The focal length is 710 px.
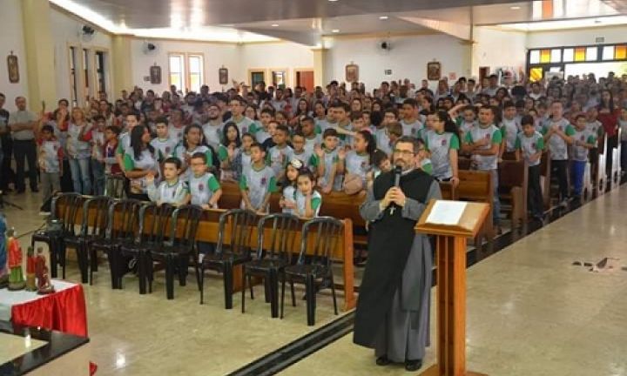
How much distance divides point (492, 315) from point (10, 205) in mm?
8742

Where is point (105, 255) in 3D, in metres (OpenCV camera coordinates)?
(-2.44, 0.79, 8.37)

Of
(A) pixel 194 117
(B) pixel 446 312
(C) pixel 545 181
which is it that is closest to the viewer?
(B) pixel 446 312

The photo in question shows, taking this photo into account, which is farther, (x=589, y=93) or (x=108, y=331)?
(x=589, y=93)

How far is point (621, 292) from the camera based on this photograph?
6551 millimetres

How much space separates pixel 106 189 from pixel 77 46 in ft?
34.7

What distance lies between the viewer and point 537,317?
593cm

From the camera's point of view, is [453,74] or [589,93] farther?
[453,74]

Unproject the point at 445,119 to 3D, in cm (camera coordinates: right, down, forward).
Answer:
(156, -81, 840)

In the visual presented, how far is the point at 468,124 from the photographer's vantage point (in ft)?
31.4

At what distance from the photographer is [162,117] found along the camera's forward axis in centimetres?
929

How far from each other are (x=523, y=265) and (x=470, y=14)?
11.7m

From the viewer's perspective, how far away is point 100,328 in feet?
19.6

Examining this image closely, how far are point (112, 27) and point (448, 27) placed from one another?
386 inches

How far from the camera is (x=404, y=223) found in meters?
4.70

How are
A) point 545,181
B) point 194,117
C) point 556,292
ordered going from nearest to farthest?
point 556,292
point 545,181
point 194,117

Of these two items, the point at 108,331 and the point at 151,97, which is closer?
the point at 108,331

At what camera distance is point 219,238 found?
21.8 ft

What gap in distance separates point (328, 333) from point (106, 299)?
92.9 inches

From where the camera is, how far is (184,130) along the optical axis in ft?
29.8

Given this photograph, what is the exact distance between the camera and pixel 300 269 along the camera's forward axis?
5930 mm

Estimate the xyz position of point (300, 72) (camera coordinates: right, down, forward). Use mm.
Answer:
(-515, -4399, 27125)

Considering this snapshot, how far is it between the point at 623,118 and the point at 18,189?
11205mm
